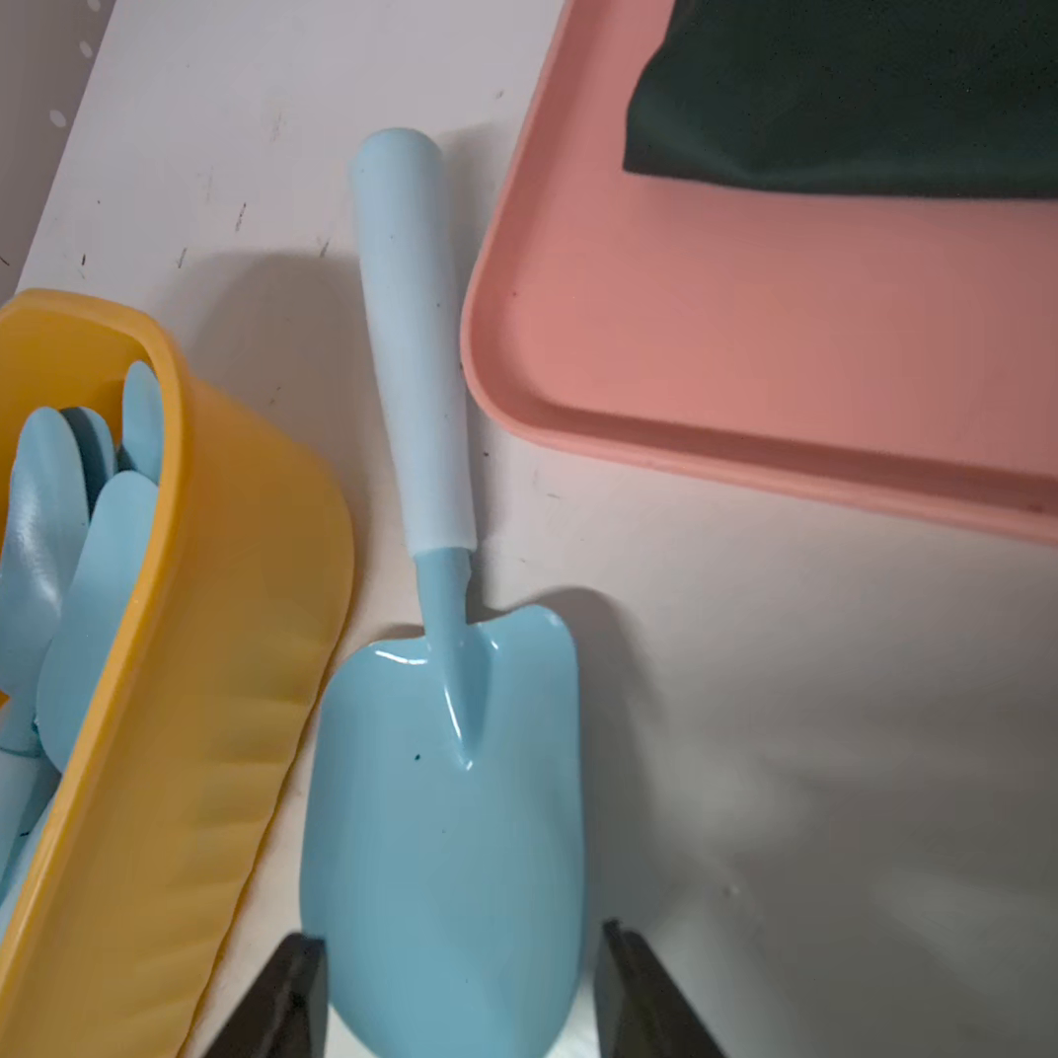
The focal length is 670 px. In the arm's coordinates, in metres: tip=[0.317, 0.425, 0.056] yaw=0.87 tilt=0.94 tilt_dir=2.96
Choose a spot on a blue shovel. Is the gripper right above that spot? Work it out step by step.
Blue shovel: pixel (445, 819)
Spot straight below the gripper: (572, 929)
Offset right in the picture ≈ -0.029 m
Offset up in the picture ≈ 0.017 m
Picture right, in the arm's axes = (cos(yaw), sin(yaw)) = (cos(0.87), sin(0.87)) = (0.645, 0.764)
Picture up, in the arm's axes = (-sin(yaw), cos(yaw)) = (-0.764, 0.645)
Move = offset right × picture right + offset up × picture up = -0.029 × (0.645, 0.764) + 0.017 × (-0.764, 0.645) = (-0.032, -0.011) m
New position = tip + move = (0.317, 0.425) + (-0.032, -0.011) = (0.285, 0.414) m
Length of the move = √((-0.032)² + (-0.011)²) = 0.034 m
Lined up (within 0.02 m)? 0.034 ≥ 0.02, so no
